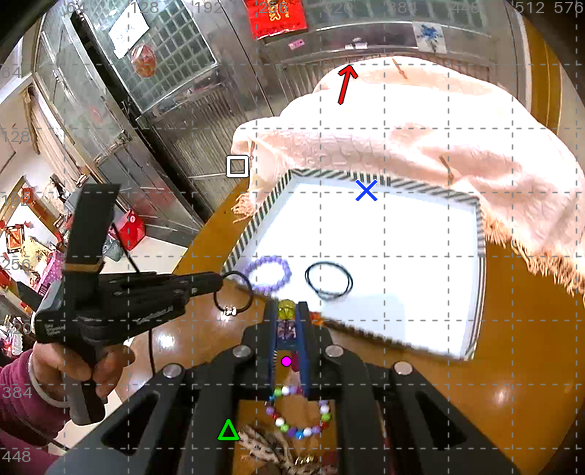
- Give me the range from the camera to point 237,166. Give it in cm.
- Depth: 99.1cm.
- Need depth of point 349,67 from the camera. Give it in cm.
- Around 39.7cm.
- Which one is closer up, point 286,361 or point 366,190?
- Point 286,361 is closest.
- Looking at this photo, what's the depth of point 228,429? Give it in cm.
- Point 228,429 sits about 4.5cm away.
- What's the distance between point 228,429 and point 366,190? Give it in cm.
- It's about 36.5cm.
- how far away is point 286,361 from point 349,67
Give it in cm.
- Approximately 62.1cm.
